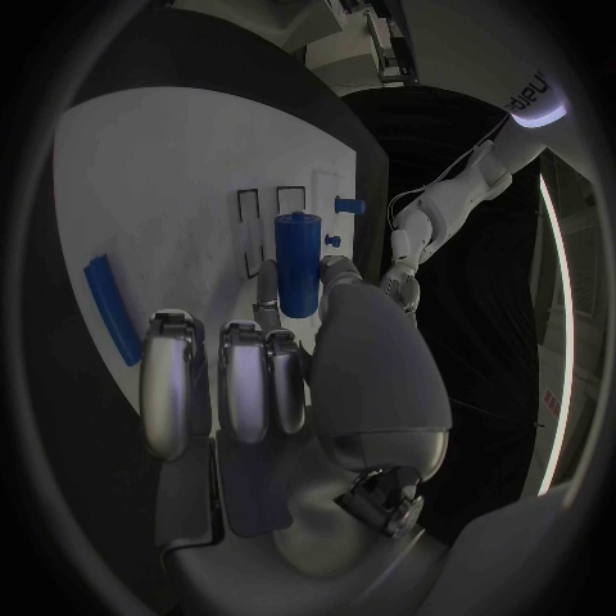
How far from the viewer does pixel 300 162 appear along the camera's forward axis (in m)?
0.17

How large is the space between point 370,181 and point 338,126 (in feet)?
0.60

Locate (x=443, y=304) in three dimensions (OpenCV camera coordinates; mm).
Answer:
(700, -11, 699)

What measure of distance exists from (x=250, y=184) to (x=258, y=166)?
1.6 cm

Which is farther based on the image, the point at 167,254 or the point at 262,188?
the point at 262,188

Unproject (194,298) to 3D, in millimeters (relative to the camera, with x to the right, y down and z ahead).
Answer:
(-77, -5, 108)

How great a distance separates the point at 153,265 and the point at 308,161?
18.0cm

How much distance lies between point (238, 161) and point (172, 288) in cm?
9.0

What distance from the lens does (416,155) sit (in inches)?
30.55

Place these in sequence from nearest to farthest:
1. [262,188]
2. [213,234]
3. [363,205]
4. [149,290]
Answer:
1. [149,290]
2. [213,234]
3. [262,188]
4. [363,205]

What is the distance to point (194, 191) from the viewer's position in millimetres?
92

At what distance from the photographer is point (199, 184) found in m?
0.09

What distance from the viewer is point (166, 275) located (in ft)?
0.29

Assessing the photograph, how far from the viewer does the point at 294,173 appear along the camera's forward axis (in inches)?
6.41

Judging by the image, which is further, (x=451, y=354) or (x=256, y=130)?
(x=451, y=354)

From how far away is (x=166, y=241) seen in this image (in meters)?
0.09

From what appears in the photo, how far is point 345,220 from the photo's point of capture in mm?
280

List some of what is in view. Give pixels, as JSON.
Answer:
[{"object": "smooth blue cylinder", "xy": [298, 263]}]
